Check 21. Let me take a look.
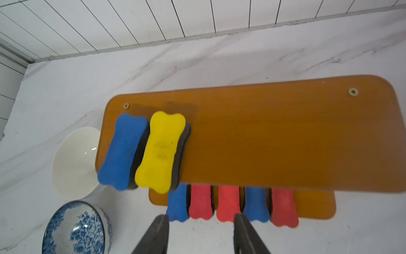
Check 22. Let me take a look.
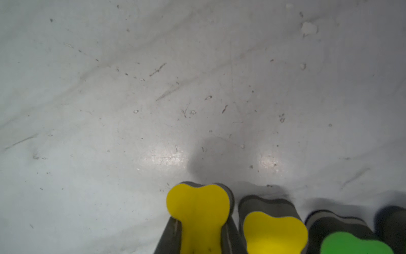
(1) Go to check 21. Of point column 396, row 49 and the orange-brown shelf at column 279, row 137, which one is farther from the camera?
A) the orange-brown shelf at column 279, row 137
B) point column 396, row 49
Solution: B
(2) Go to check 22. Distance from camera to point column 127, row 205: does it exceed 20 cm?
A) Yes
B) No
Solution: B
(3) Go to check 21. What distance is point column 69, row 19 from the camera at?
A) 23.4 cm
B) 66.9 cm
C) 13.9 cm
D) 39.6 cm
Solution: D
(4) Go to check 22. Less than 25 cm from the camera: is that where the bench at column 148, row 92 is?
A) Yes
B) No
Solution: A
